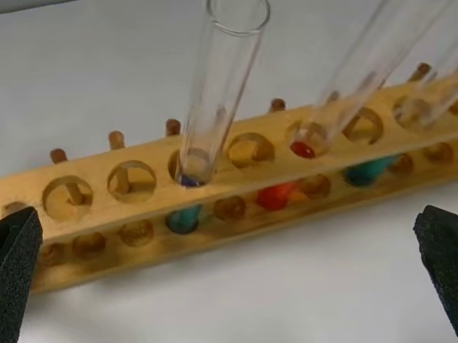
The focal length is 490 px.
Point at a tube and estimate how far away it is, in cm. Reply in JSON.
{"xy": [239, 7], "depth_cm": 13.8}
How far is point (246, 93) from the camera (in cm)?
34.6
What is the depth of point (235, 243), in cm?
30.8
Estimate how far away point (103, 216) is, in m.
0.217
